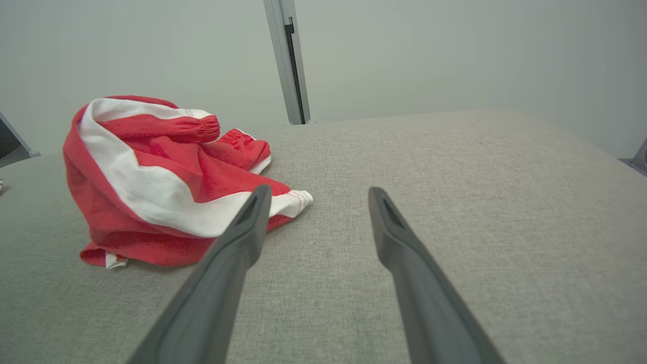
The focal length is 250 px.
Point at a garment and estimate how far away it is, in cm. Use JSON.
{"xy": [152, 181], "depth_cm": 14.8}
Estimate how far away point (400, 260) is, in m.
0.076
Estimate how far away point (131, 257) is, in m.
0.178
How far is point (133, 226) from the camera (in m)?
0.165
